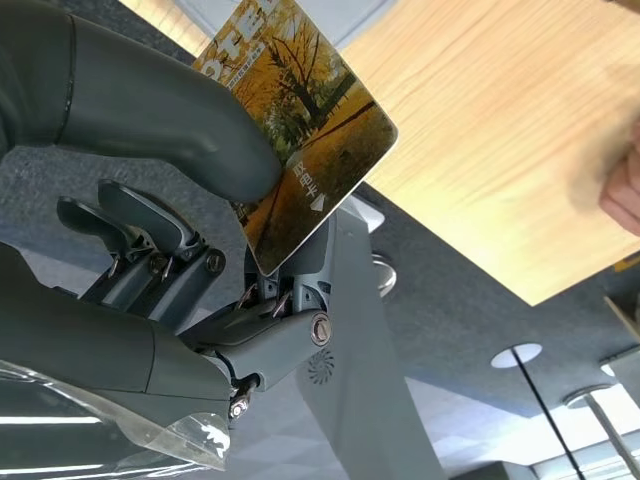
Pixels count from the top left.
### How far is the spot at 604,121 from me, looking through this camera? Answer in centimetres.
32.8 centimetres

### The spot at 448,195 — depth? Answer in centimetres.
35.4 centimetres

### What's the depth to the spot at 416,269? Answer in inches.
71.2 inches

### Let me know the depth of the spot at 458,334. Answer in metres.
2.314 metres

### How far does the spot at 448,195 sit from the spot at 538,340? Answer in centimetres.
254.1 centimetres

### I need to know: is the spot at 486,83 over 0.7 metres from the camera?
no

